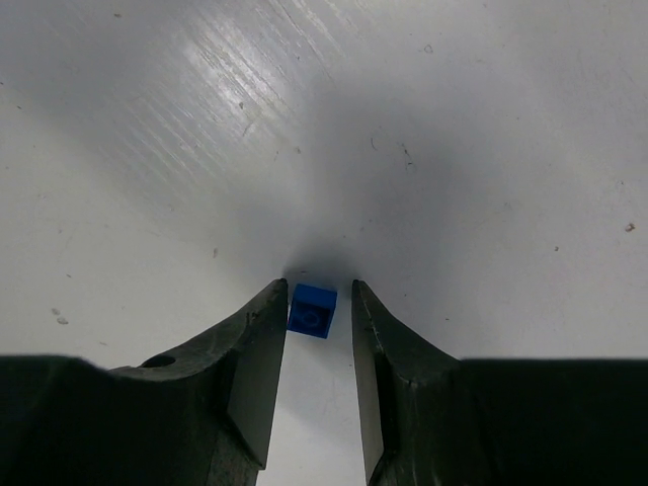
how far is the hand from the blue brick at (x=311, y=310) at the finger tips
Distance is 0.8 centimeters.

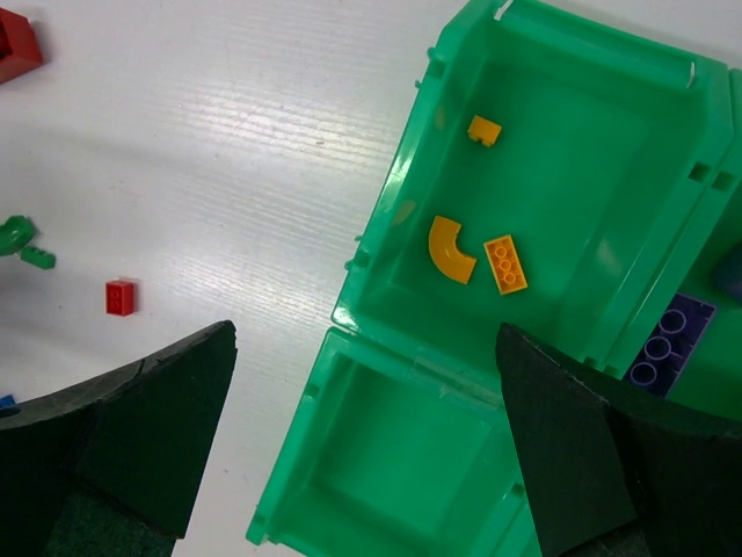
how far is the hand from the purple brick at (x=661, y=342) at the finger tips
Distance is 18.1 centimeters.

